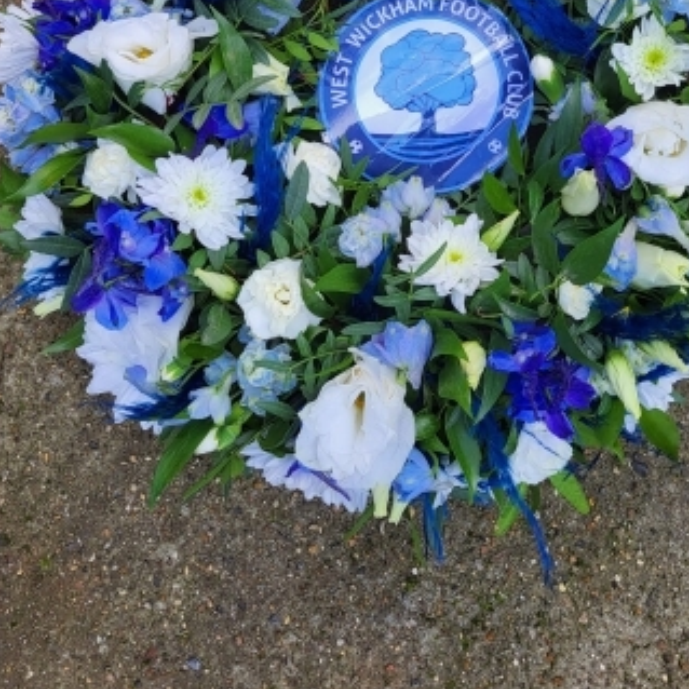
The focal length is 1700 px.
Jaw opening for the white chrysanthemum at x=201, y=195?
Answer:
about 0.054 m
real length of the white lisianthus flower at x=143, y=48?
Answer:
about 0.068 m
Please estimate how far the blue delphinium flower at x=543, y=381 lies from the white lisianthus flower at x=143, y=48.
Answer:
about 0.246 m
